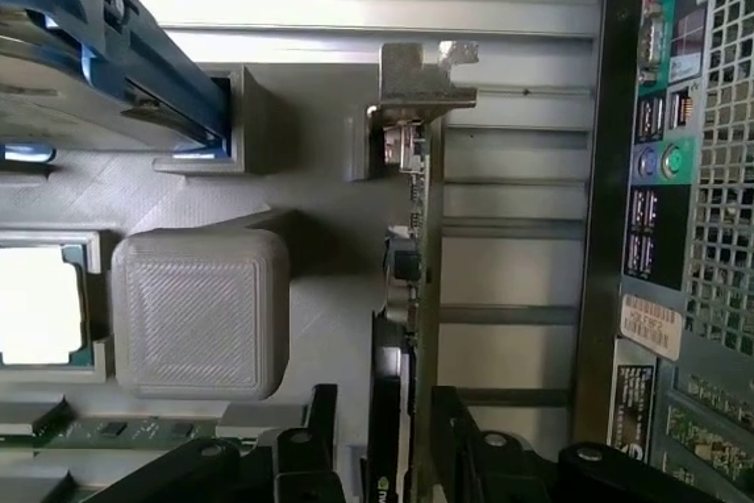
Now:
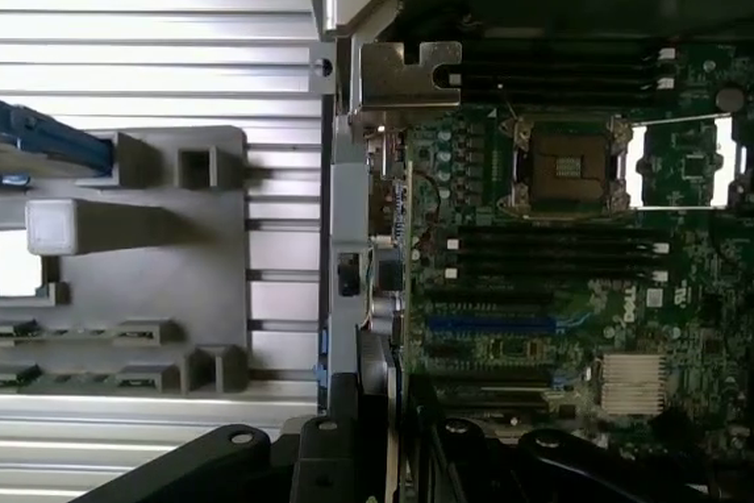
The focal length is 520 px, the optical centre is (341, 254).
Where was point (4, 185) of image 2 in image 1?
[8, 162]
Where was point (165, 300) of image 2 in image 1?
[296, 372]
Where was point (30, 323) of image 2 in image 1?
[58, 406]
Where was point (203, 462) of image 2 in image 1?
on the gripper
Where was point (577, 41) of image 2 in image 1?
out of view
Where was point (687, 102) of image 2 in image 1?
out of view
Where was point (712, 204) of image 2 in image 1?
out of view
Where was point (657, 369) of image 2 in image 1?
out of view
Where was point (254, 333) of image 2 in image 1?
hidden
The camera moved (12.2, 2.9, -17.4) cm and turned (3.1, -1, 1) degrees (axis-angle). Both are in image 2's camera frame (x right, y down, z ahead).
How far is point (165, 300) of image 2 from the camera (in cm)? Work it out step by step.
In image 1: (296, 372)
Lens distortion: small
With the camera's turn undone = (296, 372) rotated by (-3.1, 1, -1) degrees = (307, 403)
Shift in x = 307 - 165 = 142 px
Pixels from centre = 307 - 341 = -34 px
Depth = (focal length * move right - pixels from centre * move ahead) / shift = (520 * 12.2 - (-34) * (-17.4)) / 142 = (6344 - 591.6) / 142 = 5752.4 / 142 = 40.5 cm
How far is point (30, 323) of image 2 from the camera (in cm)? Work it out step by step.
In image 1: (58, 406)
Lens distortion: small
With the camera's turn undone = (58, 406) rotated by (-3.1, 1, -1) degrees = (68, 440)
Shift in y = 440 - 323 = 117 px
Pixels from centre = 440 - 254 = 186 px
Depth = (focal length * move down - pixels from centre * move ahead) / shift = (520 * 2.9 - 186 * (-17.4)) / 117 = (1508 - (-3236.4)) / 117 = 4744.4 / 117 = 40.6 cm
